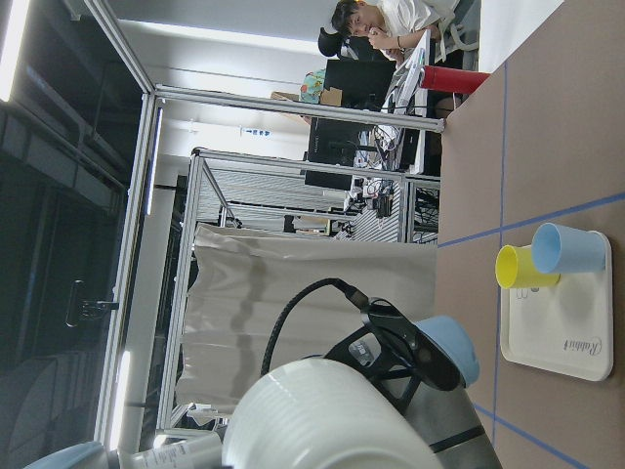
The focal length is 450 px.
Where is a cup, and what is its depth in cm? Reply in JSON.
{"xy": [515, 271], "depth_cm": 78.2}
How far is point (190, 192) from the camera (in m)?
2.04
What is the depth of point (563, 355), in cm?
73.5
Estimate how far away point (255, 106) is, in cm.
138.7
